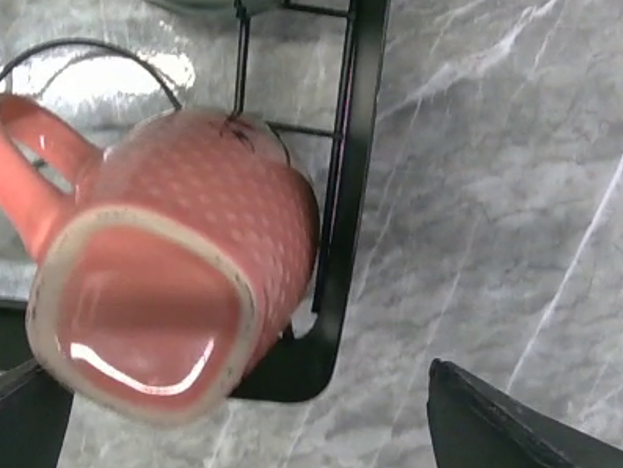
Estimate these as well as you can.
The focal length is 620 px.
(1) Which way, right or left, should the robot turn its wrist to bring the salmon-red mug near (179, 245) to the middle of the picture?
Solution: Left
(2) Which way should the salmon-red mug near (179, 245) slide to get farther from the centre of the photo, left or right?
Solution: Left
